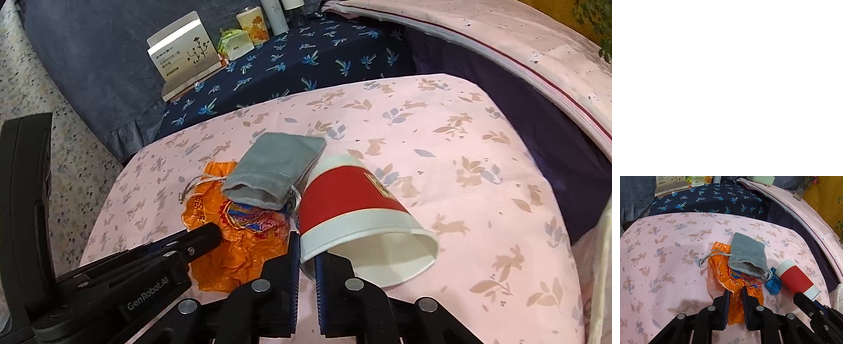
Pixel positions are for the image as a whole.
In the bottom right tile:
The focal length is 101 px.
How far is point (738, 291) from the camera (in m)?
0.122
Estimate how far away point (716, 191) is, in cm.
46.3
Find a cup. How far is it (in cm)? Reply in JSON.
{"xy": [796, 277], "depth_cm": 13.4}
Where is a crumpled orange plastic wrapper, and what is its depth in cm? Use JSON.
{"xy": [735, 279], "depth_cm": 13.2}
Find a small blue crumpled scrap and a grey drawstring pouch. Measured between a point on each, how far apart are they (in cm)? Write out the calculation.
Small blue crumpled scrap: at (773, 285), depth ~ 17.1 cm
Grey drawstring pouch: at (746, 254), depth ~ 16.5 cm
Offset in the image plane ~ 7.4 cm
Depth offset = 17.1 - 16.5 = 0.6 cm
Distance = sqrt(offset in the image plane**2 + depth offset**2) = sqrt(7.4**2 + 0.6**2) = 7.4 cm
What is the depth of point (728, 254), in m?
0.155
